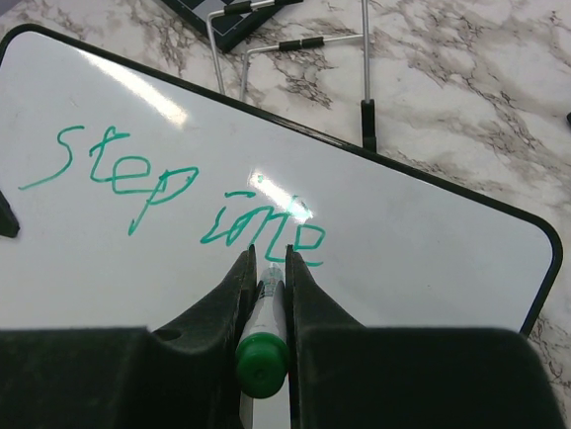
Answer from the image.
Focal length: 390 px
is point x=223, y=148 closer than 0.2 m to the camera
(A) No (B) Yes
(A)

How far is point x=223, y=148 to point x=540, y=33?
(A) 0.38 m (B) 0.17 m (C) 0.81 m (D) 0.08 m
(A)

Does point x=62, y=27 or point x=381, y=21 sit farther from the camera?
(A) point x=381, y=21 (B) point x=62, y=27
(B)

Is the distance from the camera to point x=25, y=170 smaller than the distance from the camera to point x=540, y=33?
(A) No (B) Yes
(B)

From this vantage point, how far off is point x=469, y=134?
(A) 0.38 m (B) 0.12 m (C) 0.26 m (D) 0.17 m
(A)

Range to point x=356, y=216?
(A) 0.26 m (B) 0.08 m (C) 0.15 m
(A)

